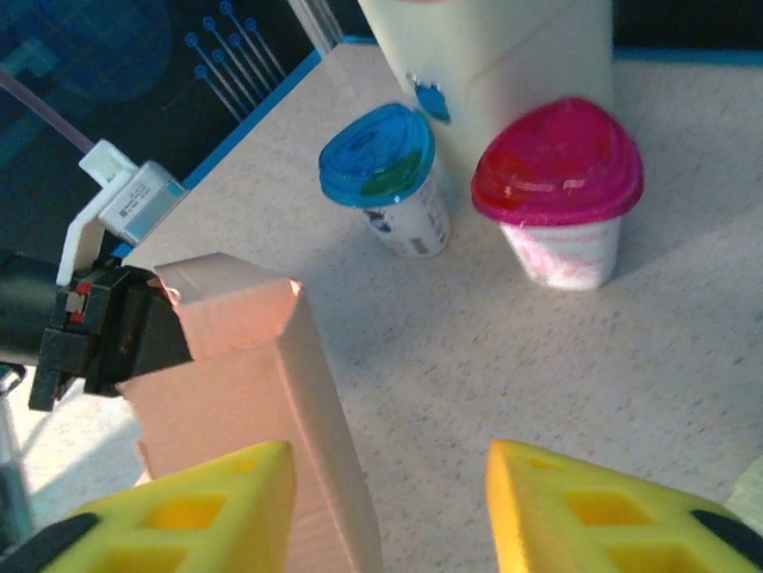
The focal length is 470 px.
Relative to the gripper's fingertips, the more distant of the paper box at (255, 384) and the magenta lid is the magenta lid.
Toward the paper box at (255, 384), the blue-lidded cup must move in the image in this vertical direction: down.
To place the blue-lidded cup at the paper box at (255, 384), the robot would have to move it horizontally to the left in the image.
the depth move for the blue-lidded cup to reach the paper box at (255, 384), relative to the camera, is closer
